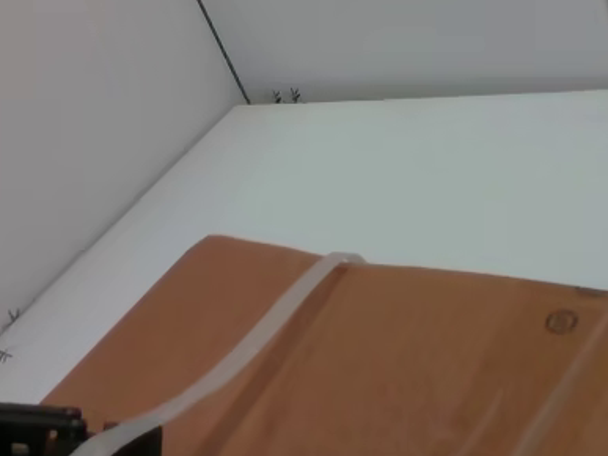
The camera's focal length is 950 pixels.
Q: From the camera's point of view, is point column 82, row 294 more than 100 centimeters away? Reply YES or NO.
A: NO
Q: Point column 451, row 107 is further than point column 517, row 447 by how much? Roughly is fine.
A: about 49 centimeters
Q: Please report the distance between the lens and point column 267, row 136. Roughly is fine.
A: about 90 centimeters
